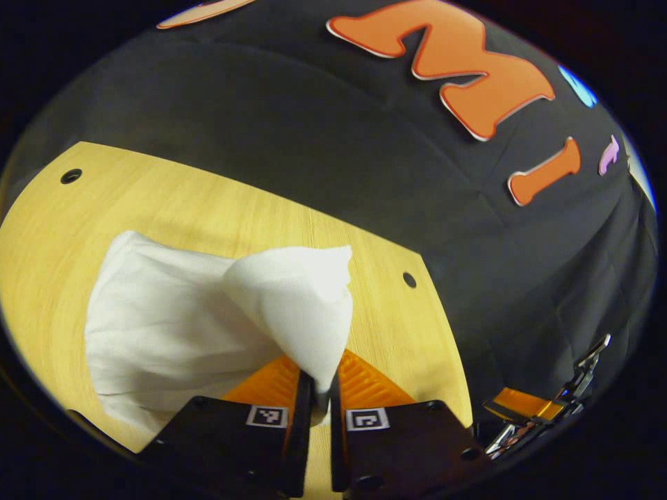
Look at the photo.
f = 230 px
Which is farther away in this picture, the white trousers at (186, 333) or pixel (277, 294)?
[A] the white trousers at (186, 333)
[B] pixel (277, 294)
A
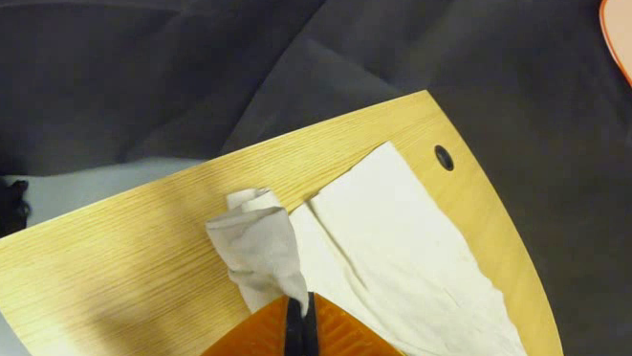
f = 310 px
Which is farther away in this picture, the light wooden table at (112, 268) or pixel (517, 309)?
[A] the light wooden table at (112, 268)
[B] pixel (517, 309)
B
